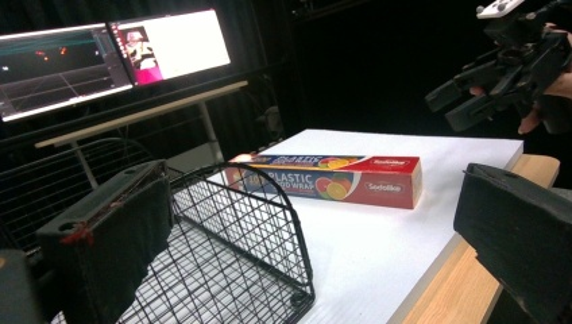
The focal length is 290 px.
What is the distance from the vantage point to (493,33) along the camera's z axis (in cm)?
33.2

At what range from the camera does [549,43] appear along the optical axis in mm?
291

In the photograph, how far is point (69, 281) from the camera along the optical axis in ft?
0.19

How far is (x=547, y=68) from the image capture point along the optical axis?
291 mm

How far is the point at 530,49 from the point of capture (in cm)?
30.6

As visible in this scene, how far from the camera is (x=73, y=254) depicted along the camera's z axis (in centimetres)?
5.5

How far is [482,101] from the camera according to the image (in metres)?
0.30
